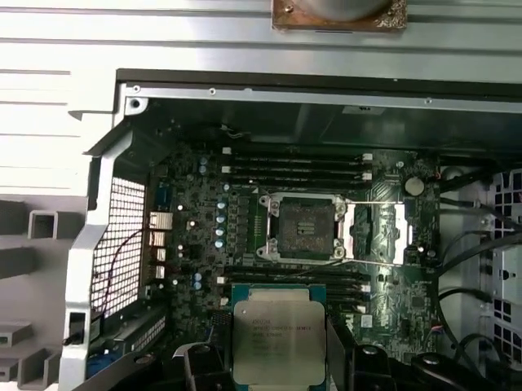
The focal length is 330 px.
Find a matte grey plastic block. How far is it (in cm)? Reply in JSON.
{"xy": [13, 211], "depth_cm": 35.8}
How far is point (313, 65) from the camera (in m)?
0.383
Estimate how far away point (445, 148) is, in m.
0.336
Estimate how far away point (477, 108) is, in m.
0.203
